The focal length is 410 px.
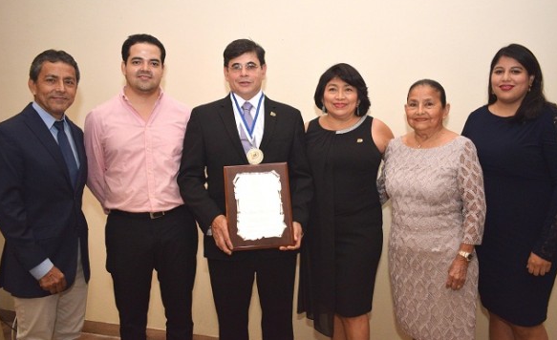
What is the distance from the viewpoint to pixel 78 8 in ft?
11.1

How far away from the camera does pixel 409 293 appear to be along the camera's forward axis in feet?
7.13

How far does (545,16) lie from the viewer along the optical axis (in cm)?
254

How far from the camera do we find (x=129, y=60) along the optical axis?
2.27 metres

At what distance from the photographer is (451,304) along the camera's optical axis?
2078mm

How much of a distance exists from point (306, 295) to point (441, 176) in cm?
105

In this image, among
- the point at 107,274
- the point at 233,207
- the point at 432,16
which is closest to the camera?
the point at 233,207

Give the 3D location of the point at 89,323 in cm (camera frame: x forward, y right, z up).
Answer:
(366, -168, -136)

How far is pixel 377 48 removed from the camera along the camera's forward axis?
9.26ft

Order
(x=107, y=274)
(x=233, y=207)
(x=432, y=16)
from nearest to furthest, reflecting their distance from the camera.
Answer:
(x=233, y=207), (x=432, y=16), (x=107, y=274)

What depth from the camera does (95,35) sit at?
3367mm

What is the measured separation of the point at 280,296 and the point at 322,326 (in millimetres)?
351

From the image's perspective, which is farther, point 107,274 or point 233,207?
point 107,274

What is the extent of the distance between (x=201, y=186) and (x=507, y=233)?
1610 mm

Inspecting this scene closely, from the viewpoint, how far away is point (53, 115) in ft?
7.07

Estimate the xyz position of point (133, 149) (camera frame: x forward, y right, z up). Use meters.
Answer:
(2.22, -0.78, 0.11)

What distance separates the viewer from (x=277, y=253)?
85.2 inches

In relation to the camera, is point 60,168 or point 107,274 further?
point 107,274

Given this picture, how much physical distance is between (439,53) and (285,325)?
6.51 feet

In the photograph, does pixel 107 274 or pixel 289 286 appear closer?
pixel 289 286

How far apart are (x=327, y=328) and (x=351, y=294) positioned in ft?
0.81

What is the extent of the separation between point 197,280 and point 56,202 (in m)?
1.56

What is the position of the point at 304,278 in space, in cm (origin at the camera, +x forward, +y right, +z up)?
(242, 15, -64)
